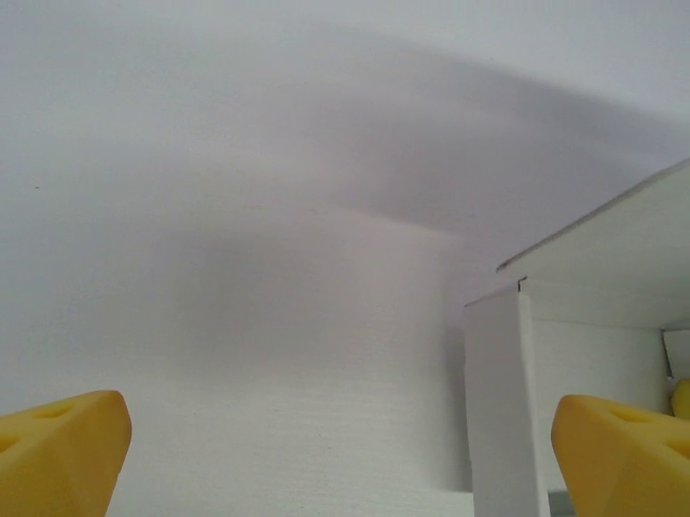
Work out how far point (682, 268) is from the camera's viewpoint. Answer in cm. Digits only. 16.4
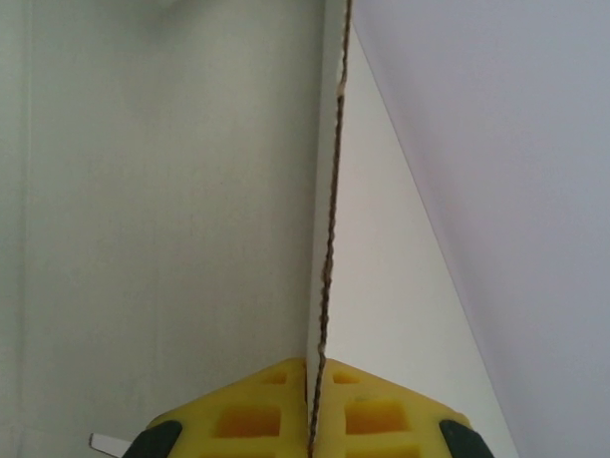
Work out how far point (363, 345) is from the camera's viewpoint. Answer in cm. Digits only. 32.8
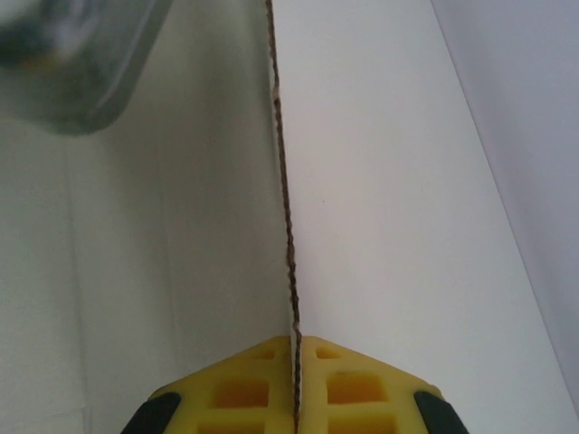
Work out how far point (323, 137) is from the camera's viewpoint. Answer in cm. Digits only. 27.7
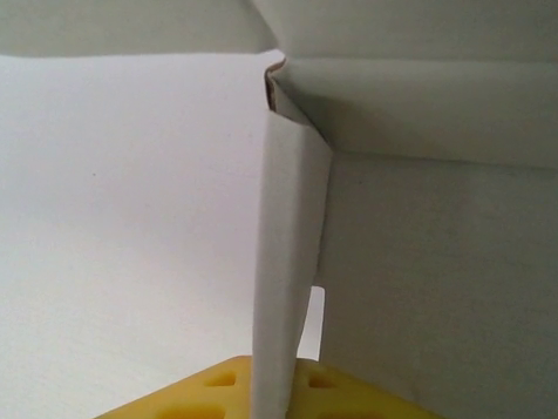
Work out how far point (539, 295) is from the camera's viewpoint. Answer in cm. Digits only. 11.2
